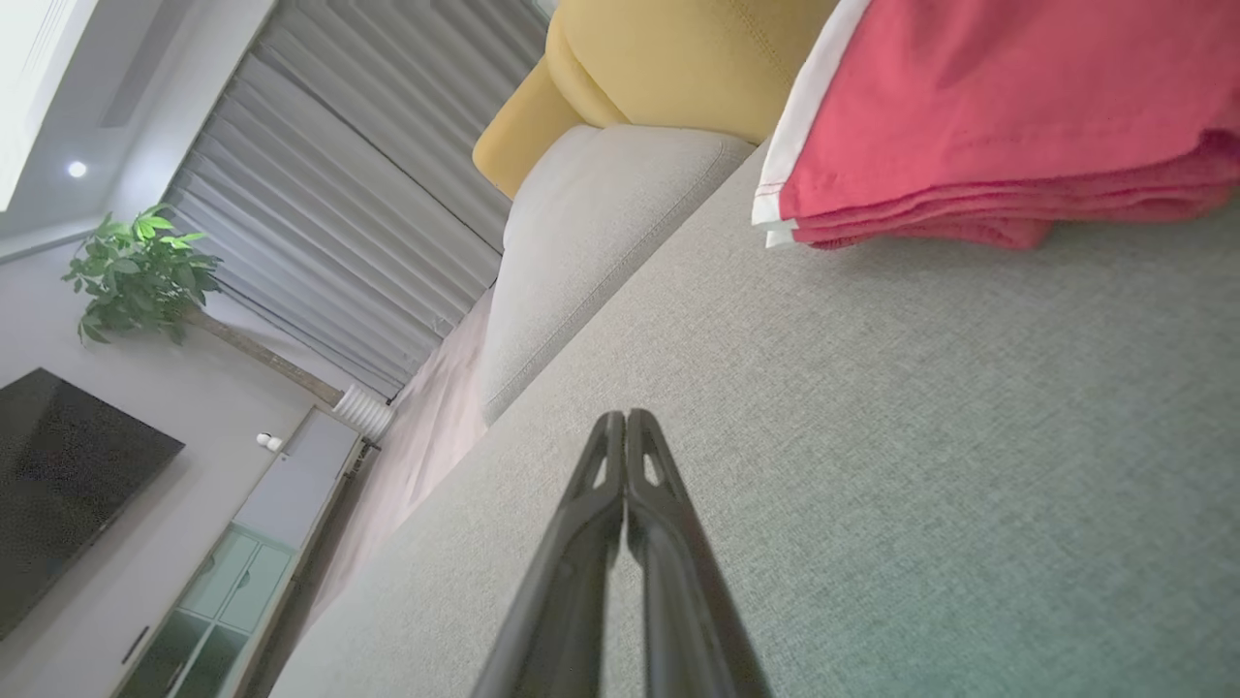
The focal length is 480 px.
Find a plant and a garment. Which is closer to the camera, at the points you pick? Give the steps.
Plant: at (135, 271), depth ≈ 271.3 cm
Garment: at (1008, 127), depth ≈ 13.8 cm
Comparison: 13.8 < 271.3
Answer: garment
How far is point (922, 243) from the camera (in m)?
0.198
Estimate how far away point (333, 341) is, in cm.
388.3
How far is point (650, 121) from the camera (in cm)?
113.7
